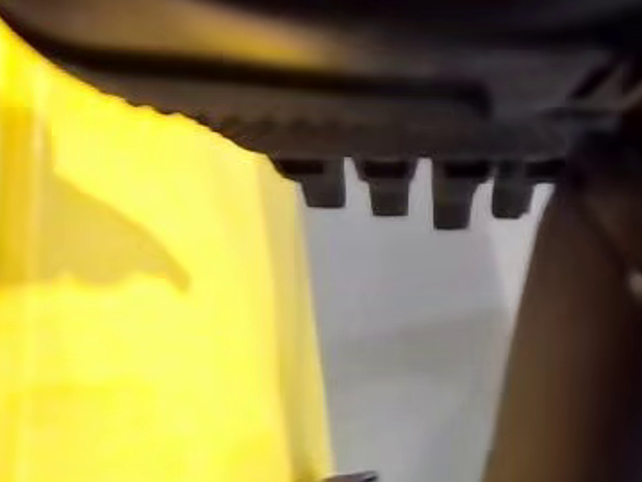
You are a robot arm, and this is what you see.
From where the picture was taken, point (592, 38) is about 44mm away.
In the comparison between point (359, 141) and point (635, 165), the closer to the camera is point (635, 165).
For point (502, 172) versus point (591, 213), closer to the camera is point (591, 213).
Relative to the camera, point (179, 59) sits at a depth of 57mm.
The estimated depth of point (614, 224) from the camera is 42mm.
